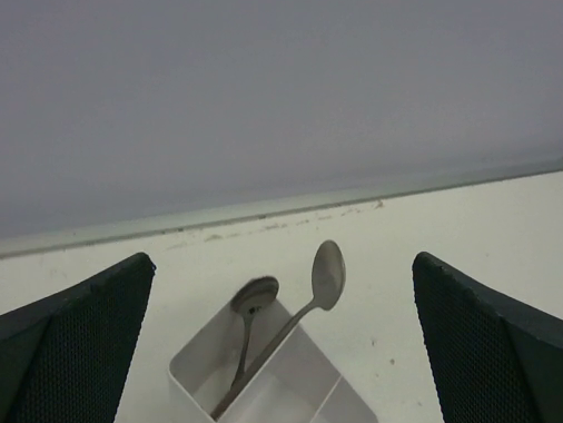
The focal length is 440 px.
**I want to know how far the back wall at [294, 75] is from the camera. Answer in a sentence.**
The camera is separated from the back wall at [294, 75] by 16.9 inches.

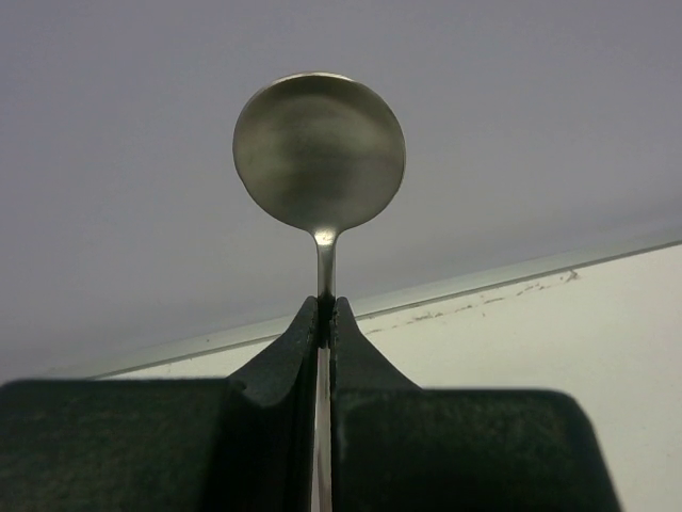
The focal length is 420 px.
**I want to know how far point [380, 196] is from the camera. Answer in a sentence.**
The camera is separated from point [380, 196] by 5.1 inches.

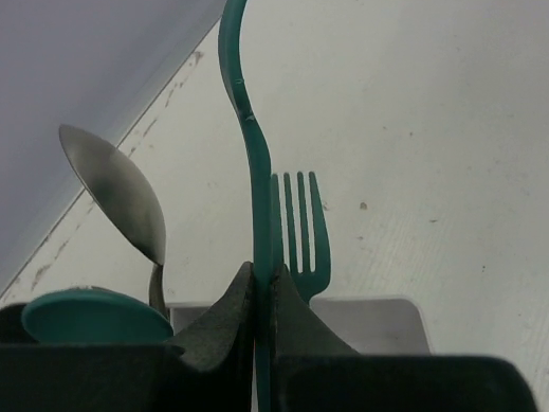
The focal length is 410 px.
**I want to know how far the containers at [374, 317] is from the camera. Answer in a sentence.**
The camera is separated from the containers at [374, 317] by 9.7 inches.

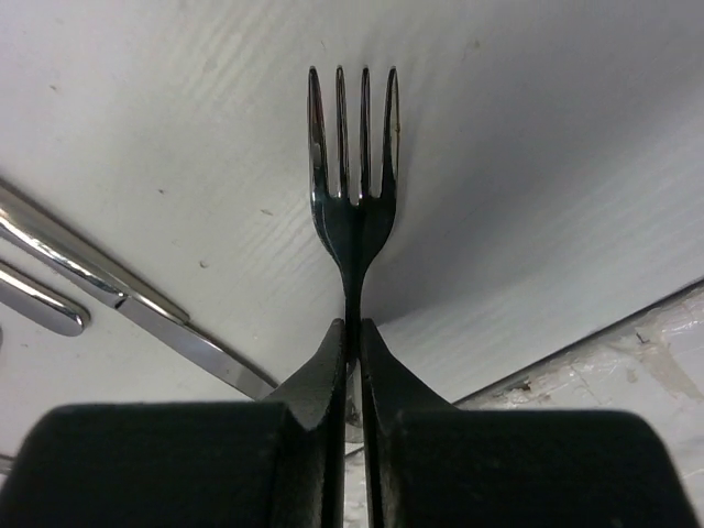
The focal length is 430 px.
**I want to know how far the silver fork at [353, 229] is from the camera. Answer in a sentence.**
The camera is separated from the silver fork at [353, 229] by 4.7 inches.

